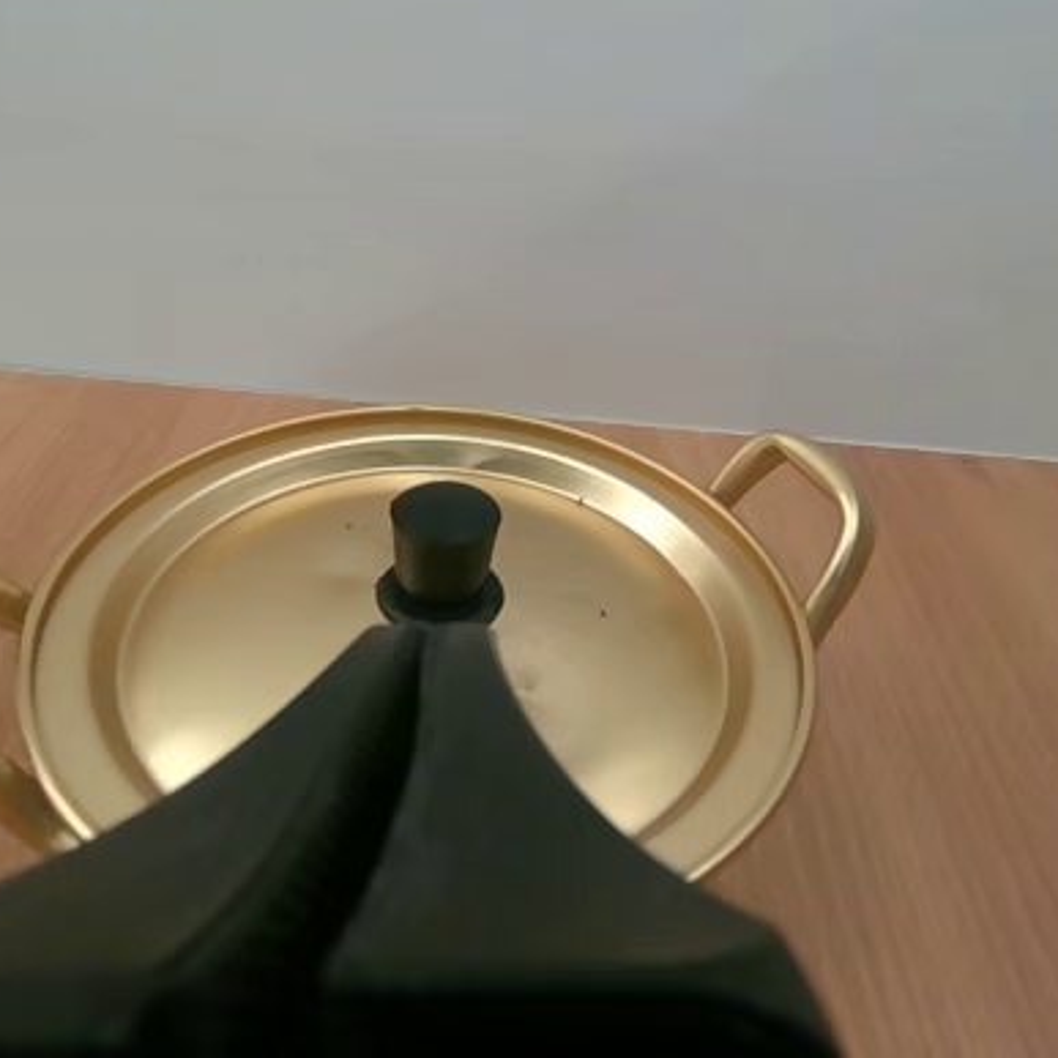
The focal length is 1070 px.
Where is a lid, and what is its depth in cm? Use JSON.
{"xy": [649, 627], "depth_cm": 23.6}
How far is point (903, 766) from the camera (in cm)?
30.0
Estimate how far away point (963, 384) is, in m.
0.437
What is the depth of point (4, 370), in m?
0.439
